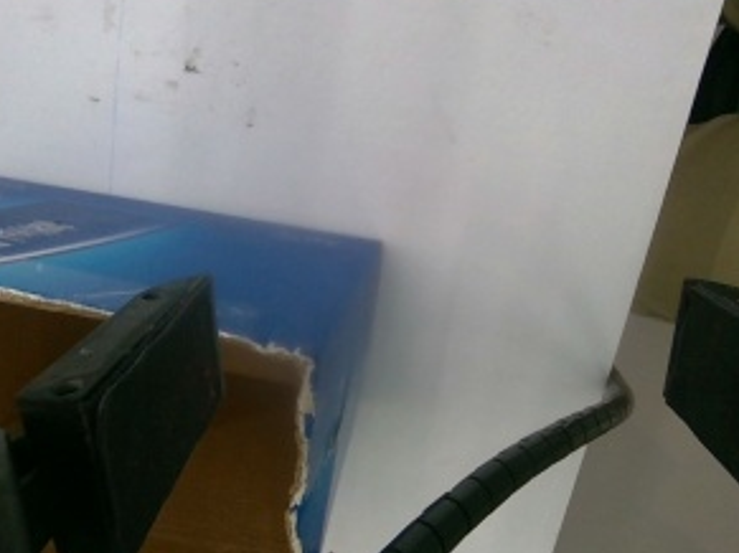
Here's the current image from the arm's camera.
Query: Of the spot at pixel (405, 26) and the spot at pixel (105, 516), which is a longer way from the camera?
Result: the spot at pixel (405, 26)
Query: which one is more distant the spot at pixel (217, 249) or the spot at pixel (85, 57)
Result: the spot at pixel (85, 57)
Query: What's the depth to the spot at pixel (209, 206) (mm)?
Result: 309 millimetres
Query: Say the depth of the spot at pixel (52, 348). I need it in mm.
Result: 280 millimetres
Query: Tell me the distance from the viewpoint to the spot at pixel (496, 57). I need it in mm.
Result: 271 millimetres
